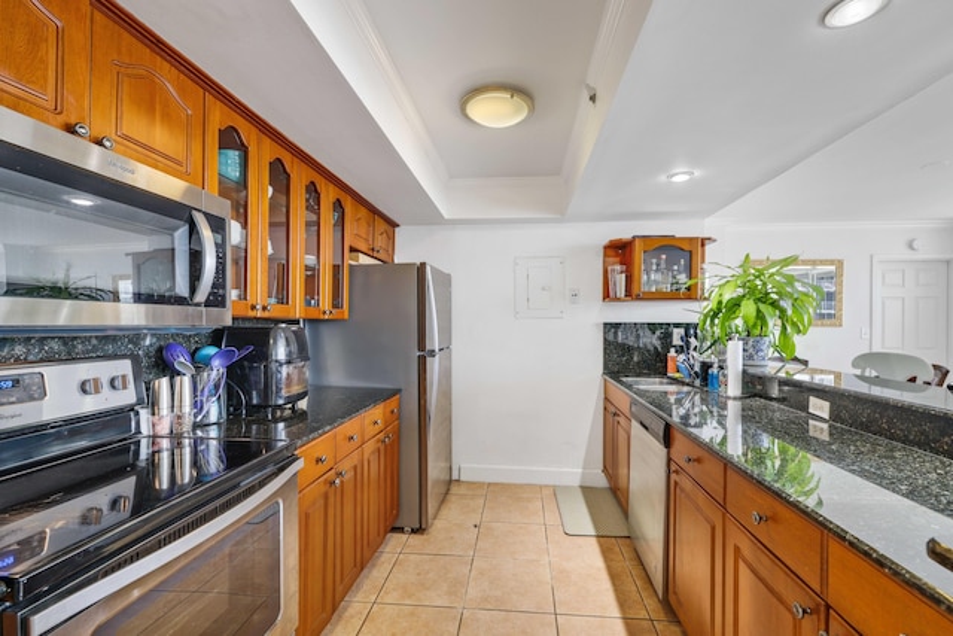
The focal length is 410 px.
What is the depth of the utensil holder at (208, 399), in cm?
153.7
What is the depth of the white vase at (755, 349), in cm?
227.0
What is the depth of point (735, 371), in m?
2.180
